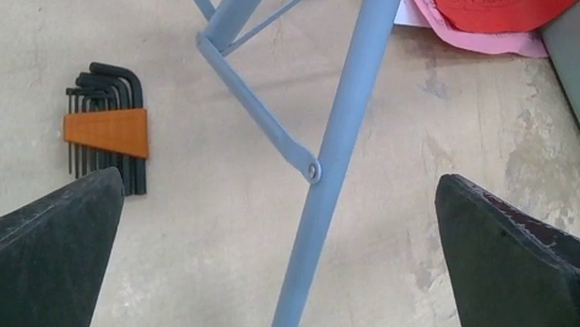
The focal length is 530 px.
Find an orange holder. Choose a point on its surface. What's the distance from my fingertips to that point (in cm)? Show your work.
Where the fingertips would meet: at (277, 182), depth ≈ 14.8 cm
Orange holder: at (108, 131), depth ≈ 30.3 cm
Ahead = object depth - fingertip depth = 30.3 - 14.8 = 15.5 cm
Right of the fingertips ≈ -10.5 cm
Down from the fingertips ≈ -0.4 cm
Total distance = √(ahead² + right² + down²) = √(15.5² + (-10.5)² + (-0.4)²) = 18.7 cm
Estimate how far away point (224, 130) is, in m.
0.357
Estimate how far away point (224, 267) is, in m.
0.317
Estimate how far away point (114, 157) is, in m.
0.304
